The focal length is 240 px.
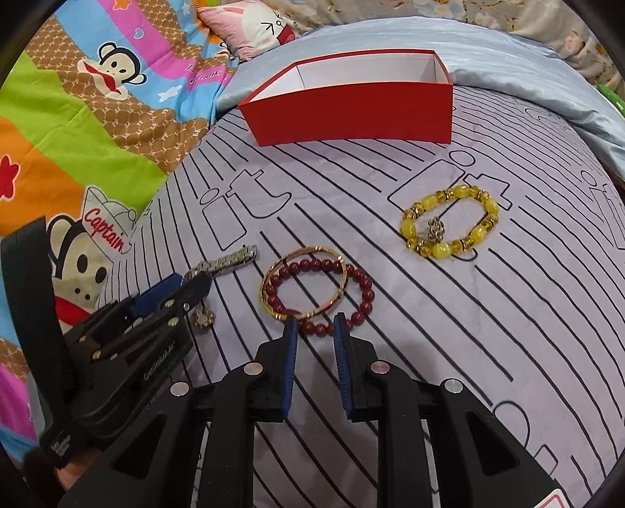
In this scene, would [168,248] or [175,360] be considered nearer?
[175,360]

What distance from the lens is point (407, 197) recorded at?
0.173m

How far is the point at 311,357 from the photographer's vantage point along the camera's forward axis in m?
0.136

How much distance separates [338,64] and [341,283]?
1.167ft

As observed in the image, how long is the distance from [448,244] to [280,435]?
157 mm

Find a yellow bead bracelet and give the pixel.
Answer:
(449, 218)

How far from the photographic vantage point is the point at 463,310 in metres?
0.121

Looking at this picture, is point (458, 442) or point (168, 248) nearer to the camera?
point (458, 442)

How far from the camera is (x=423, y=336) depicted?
0.123 m

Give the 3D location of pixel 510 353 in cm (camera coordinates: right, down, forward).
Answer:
(11.3, 5.2, 9.8)

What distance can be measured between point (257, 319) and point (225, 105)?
0.469m

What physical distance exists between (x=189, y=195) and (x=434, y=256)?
0.280m

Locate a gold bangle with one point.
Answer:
[305, 283]

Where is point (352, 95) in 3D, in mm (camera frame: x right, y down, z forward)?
(36, -155, 184)

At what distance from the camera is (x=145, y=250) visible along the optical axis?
0.245 meters

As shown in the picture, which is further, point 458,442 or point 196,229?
point 196,229

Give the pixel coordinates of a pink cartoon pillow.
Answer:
(254, 27)

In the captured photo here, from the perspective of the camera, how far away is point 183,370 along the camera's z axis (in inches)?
6.02

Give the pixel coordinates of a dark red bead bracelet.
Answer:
(359, 289)

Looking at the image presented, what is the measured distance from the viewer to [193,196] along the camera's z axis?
0.266 meters

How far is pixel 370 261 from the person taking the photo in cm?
15.7
